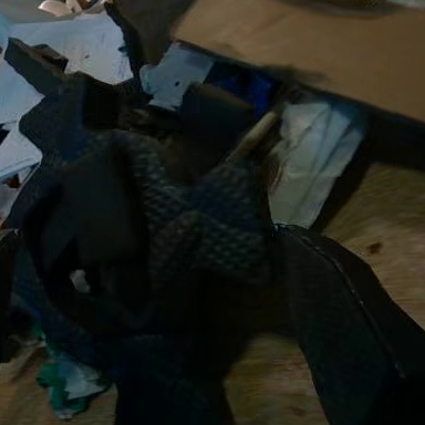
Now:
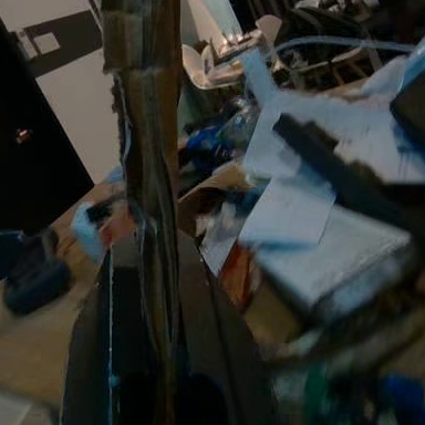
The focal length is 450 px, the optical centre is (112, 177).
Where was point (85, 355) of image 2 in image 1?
on the gripper
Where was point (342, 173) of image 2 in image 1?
[62, 91]
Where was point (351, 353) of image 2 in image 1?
hidden
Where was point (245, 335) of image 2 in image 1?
on the gripper
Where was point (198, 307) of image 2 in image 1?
on the gripper
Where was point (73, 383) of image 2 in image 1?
on the gripper
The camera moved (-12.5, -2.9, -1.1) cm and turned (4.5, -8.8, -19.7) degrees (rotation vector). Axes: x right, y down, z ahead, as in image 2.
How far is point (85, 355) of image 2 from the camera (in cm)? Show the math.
In image 1: it moves with the camera, so can't triangulate
Estimated depth ≈ 7.0 cm
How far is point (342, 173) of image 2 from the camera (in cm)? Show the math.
In image 1: (62, 91)
Lens distortion: small
Corrected for the turn = (62, 91) rotated by (-4.5, 8.8, 19.7) degrees = (156, 127)
Disparity in x = 156 - 342 = -186 px
Pixels from centre = 156 - 112 = 44 px
Depth = (focal length * move right - pixels from centre * move ahead) / disparity = (450 * (-12.5) - 44 * (-1.1)) / (-186) = (-5625 - (-48.4)) / (-186) = -5576.6 / (-186) = 30.0 cm
